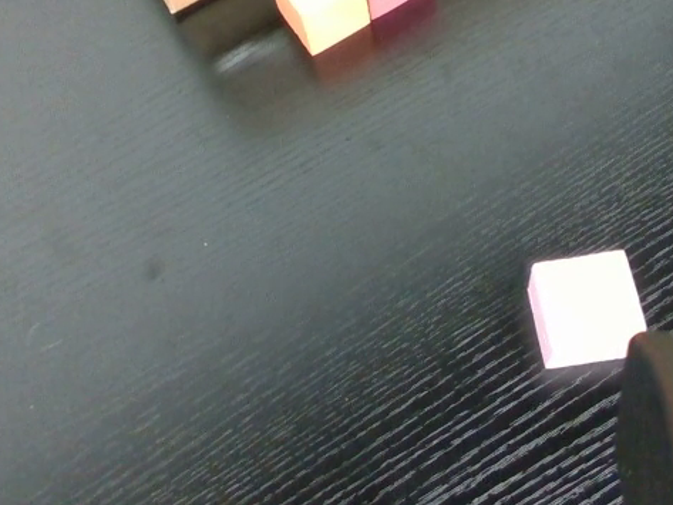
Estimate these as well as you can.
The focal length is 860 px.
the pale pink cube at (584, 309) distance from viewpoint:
33.6 cm
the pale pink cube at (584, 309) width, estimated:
4.8 cm
